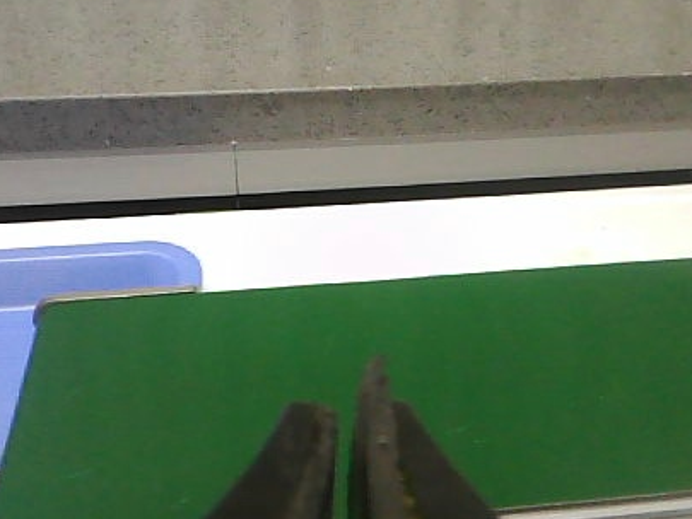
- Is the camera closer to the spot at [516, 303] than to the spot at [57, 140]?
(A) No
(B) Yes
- B
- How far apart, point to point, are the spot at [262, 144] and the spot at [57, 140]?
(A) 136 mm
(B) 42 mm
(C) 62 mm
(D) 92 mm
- A
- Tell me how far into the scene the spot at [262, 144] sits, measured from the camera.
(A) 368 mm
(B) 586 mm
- B
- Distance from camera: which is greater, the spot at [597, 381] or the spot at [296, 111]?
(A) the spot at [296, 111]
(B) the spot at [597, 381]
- A
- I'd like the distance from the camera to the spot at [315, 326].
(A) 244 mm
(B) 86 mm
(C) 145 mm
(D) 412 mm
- D
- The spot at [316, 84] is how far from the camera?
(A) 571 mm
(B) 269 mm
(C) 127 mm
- A
